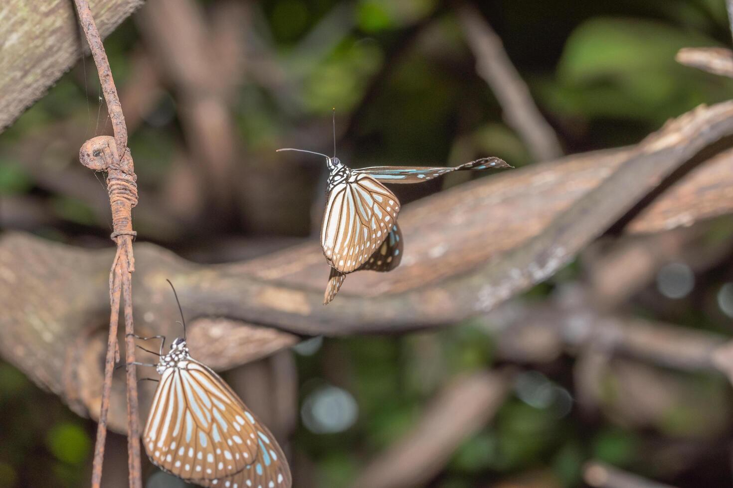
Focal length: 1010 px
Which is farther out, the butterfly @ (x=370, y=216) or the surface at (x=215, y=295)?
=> The surface at (x=215, y=295), it's more distant.
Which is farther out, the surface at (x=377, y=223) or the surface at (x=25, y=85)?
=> The surface at (x=25, y=85), it's more distant.
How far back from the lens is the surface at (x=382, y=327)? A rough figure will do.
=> That's 41 centimetres.
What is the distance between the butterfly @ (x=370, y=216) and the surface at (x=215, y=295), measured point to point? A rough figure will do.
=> Approximately 15 centimetres.
